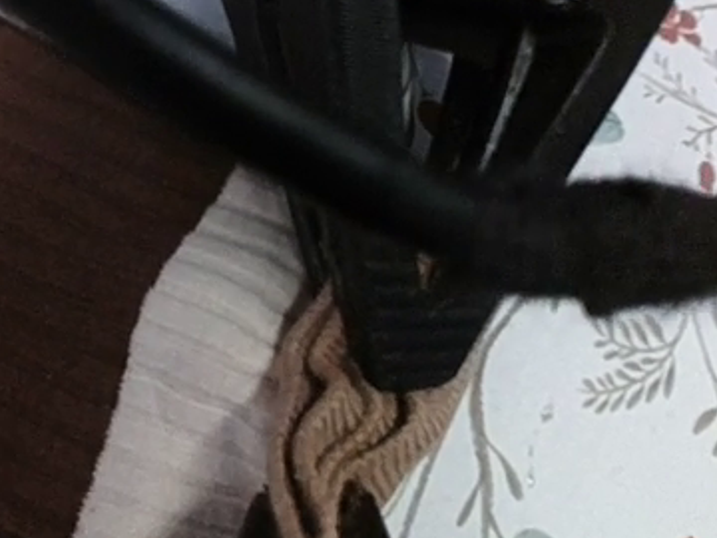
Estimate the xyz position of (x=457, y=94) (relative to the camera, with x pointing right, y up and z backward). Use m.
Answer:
(0.018, 0.031, -0.119)

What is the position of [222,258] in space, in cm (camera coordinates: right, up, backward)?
(-2.4, 0.2, -11.7)

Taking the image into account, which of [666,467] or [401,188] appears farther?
[666,467]

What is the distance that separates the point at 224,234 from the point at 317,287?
20 millimetres

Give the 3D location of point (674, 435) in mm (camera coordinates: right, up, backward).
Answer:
(63, -35, -125)

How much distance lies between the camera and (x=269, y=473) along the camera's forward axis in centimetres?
9.2

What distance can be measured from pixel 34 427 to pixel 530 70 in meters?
0.099

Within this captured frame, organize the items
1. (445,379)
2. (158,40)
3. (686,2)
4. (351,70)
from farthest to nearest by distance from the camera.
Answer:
(686,2) → (445,379) → (351,70) → (158,40)

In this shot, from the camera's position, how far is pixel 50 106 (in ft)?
0.395

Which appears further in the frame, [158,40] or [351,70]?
[351,70]

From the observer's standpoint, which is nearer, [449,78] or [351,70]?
[351,70]

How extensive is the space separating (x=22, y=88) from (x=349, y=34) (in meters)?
0.081

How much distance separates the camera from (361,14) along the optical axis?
7.4cm

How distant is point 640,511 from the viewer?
0.118m

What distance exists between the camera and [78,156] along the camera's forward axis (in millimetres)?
118

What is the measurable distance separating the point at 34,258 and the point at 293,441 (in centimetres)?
5.7

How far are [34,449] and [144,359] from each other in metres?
0.024

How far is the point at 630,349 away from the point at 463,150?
0.055 metres

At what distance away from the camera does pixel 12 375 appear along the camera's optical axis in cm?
10.3

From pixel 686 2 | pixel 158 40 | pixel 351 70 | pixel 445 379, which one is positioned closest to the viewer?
pixel 158 40

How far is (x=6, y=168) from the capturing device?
114 millimetres

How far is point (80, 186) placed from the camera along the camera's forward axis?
0.116 meters

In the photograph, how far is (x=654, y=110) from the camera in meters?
0.153
